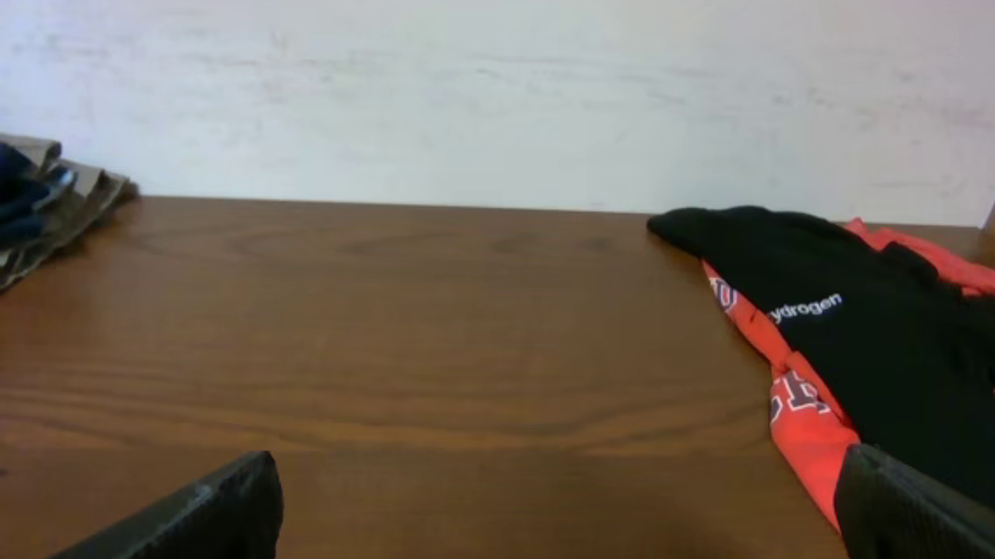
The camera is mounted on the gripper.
fingertips to the cloth at (940, 365) along approach axis = 241 mm
lateral correction for the cloth at (940, 365) = Right
